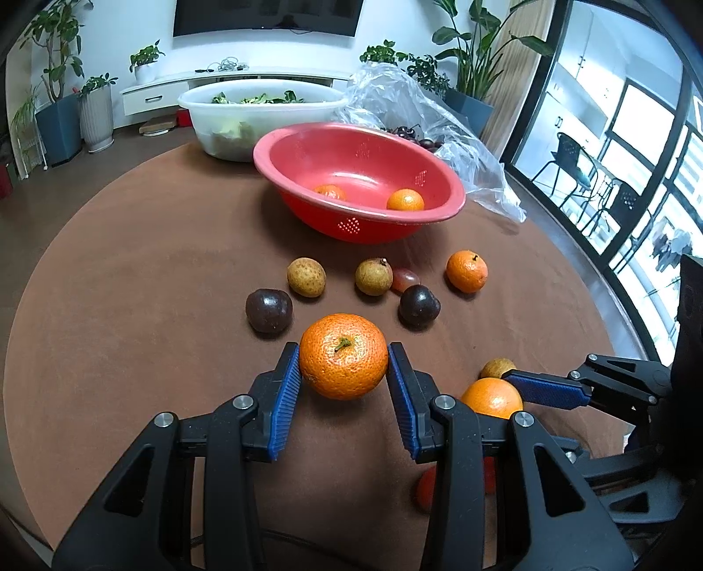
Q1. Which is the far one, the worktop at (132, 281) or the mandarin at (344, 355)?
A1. The worktop

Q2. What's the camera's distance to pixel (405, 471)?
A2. 11.9 cm

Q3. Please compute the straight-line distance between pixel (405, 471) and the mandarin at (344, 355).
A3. 8.3 cm

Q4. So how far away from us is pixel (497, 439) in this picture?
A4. 6.2 cm

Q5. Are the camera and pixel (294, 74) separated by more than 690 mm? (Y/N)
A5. Y

